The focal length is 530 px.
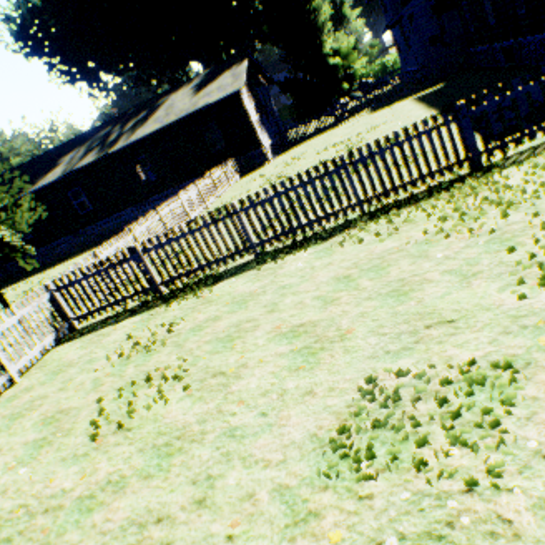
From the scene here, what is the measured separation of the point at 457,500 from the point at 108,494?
11.7ft

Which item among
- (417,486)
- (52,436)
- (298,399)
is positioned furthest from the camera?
(52,436)

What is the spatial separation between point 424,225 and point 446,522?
623 cm

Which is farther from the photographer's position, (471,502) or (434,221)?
(434,221)

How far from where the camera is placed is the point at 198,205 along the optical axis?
2409 centimetres

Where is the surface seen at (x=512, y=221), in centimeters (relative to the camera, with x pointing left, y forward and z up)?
(-330, 715, 67)

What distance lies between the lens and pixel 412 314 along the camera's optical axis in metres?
5.91

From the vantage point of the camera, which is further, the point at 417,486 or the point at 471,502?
the point at 417,486

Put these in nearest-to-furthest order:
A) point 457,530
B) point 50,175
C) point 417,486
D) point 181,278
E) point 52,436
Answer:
point 457,530
point 417,486
point 52,436
point 181,278
point 50,175

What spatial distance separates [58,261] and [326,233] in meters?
28.0

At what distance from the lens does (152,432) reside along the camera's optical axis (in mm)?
6120

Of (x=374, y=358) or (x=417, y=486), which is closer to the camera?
(x=417, y=486)

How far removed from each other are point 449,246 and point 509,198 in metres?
1.56

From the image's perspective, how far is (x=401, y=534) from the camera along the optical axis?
318 centimetres

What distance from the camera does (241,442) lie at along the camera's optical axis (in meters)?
5.04

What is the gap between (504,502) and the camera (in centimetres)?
305

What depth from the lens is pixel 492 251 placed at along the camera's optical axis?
257 inches

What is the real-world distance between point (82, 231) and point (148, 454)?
110 ft

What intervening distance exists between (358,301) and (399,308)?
0.85m

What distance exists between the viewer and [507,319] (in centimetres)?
492

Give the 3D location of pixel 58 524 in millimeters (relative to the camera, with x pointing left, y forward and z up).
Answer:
(2077, 5171, -2481)

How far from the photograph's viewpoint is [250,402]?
225 inches

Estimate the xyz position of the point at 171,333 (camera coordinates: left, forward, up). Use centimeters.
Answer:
(171, 928, -109)
